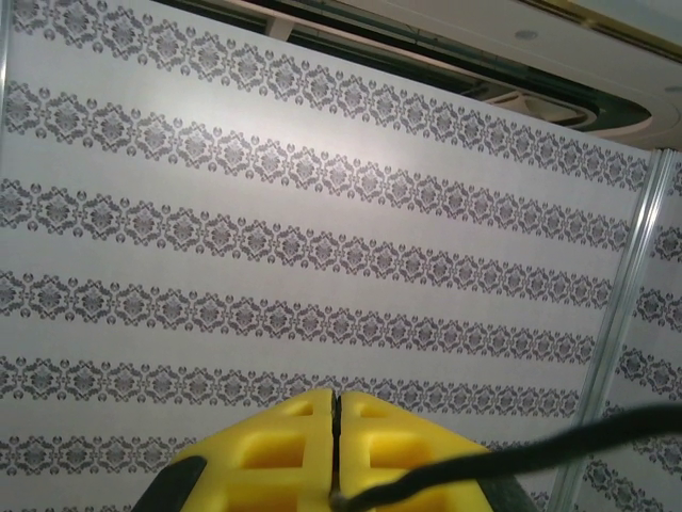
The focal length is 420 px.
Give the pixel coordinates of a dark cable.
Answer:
(512,453)

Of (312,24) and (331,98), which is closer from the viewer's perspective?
(331,98)

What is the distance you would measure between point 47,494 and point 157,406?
22.3 centimetres

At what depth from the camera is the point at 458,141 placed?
77.8 cm

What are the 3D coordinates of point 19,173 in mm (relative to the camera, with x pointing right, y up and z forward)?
(-451, 124, 594)

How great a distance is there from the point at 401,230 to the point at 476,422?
0.472 m

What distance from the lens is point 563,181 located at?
852 millimetres

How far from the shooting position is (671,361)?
2.716 ft

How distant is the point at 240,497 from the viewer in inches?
2.37

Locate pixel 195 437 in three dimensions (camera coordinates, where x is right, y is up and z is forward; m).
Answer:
(-0.248, -0.319, 0.746)

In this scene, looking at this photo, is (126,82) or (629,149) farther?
(629,149)

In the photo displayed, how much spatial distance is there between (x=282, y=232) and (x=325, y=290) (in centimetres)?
13.3

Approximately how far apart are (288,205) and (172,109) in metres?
0.231

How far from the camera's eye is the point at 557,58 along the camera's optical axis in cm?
310.6

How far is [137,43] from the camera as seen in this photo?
606 mm

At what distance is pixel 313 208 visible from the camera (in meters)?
0.728

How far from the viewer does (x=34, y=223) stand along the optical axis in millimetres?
612

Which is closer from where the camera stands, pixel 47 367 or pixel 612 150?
pixel 47 367
